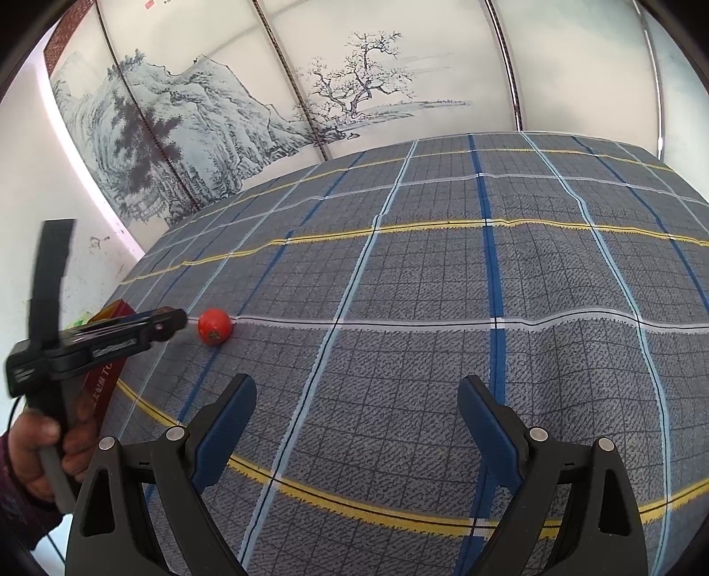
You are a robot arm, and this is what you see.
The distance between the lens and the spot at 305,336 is 18.9cm.
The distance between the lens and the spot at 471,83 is 41.0cm.
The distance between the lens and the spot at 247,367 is 18.5cm.
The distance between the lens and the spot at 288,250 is 28.5cm.
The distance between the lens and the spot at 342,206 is 32.2cm.
